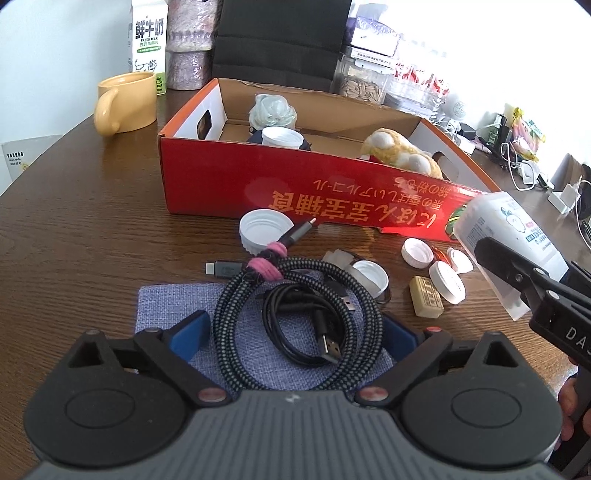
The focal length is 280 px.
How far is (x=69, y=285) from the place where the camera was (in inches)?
5.93

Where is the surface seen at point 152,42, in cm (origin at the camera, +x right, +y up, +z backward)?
(-27.6, 39.9, -37.4)

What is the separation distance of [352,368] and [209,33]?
61.8 cm

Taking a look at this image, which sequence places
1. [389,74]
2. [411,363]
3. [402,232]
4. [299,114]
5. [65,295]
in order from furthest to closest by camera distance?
[389,74] > [299,114] > [402,232] > [65,295] > [411,363]

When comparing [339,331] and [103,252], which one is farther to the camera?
[103,252]

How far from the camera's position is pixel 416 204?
0.726ft

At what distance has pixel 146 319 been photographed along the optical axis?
0.14m

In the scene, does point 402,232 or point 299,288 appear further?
point 402,232

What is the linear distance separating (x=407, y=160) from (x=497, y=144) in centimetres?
67.1

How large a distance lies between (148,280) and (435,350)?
6.86 inches

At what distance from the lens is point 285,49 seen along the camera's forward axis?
1.489ft

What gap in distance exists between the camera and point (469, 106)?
2.015 feet

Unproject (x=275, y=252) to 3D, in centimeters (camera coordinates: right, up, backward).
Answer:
(-1.0, -0.4, -15.9)

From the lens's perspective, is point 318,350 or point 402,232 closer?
point 318,350

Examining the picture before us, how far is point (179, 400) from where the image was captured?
54 mm

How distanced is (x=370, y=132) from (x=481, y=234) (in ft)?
0.99

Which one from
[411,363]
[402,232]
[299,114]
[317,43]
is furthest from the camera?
[317,43]

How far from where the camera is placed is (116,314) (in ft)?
0.48

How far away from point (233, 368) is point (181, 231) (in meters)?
0.13

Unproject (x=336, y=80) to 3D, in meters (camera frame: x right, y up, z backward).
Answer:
(0.094, 0.364, -0.522)

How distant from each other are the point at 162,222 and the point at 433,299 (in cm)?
22.5

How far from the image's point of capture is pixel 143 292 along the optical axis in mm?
159

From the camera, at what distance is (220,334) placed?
5.08 inches
